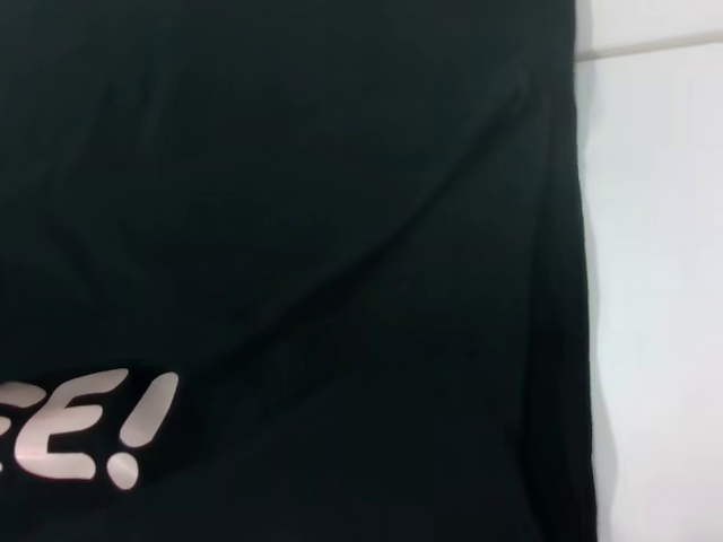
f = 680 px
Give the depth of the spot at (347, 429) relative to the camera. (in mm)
248 mm

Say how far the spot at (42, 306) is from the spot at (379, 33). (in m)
0.206 m

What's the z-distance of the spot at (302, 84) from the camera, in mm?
335 mm

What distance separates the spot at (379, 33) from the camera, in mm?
332 mm

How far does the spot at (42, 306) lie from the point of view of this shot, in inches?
12.7 in

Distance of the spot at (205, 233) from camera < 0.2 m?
No

